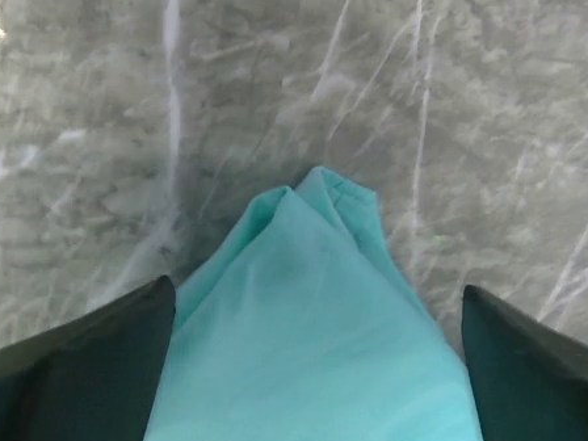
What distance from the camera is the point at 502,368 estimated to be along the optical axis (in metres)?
0.11

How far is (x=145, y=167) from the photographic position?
7.41 inches

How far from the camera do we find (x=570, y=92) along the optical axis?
0.25 m

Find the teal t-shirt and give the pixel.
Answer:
[313, 440]

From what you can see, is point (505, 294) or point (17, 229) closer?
point (17, 229)

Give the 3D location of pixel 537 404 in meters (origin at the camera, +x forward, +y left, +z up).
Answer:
(0.089, -0.044, -0.034)

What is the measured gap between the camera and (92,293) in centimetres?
19.5

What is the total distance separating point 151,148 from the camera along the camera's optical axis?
7.37 inches

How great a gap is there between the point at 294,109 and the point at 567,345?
0.14m

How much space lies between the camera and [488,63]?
23.0cm

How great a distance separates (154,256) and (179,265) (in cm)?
1.0

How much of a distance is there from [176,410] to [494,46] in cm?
20.2

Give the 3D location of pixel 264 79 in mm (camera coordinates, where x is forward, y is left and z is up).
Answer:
(194, 11, 53)

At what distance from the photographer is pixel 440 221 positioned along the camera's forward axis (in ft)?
0.81

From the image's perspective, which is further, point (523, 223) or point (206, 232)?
point (523, 223)

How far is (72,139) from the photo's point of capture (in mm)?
177

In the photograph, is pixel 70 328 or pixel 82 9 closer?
pixel 70 328

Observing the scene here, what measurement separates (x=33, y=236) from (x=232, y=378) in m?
0.08
